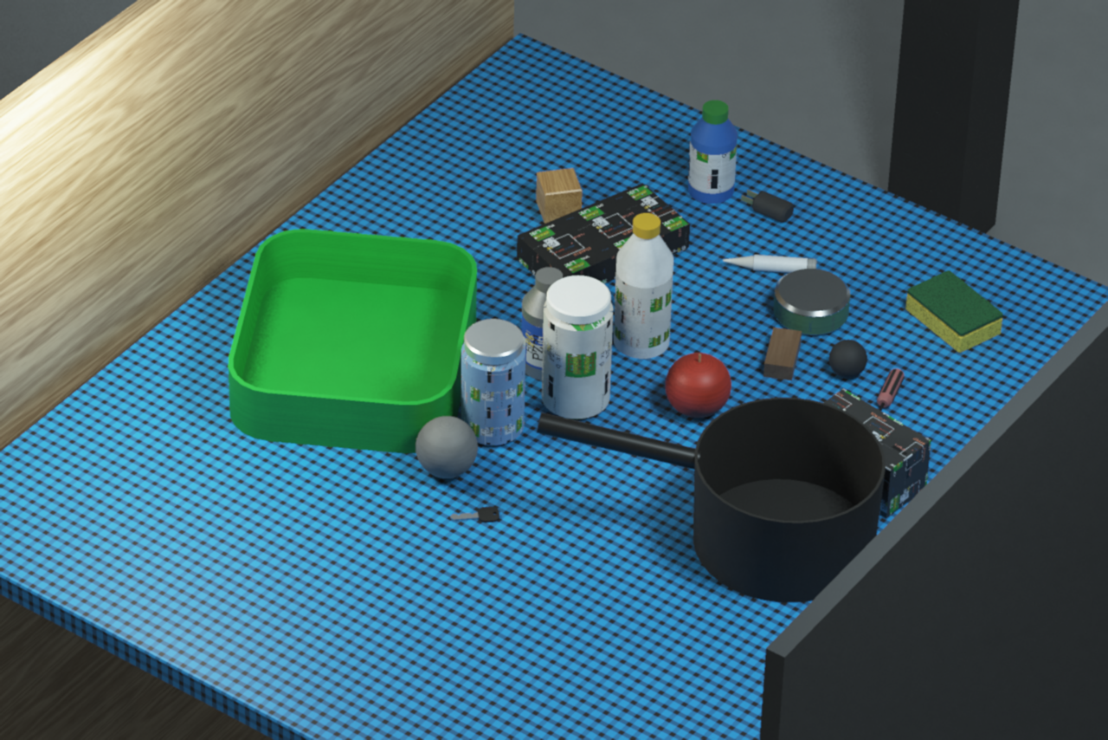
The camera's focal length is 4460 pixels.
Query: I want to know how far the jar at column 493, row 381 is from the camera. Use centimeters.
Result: 478cm.
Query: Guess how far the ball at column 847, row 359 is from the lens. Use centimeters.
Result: 492cm.
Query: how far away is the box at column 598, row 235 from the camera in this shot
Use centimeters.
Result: 507cm.
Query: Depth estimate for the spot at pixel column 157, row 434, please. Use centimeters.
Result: 485cm.
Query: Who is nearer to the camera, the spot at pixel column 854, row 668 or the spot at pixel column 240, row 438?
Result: The spot at pixel column 854, row 668.
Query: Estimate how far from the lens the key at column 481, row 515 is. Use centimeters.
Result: 476cm.
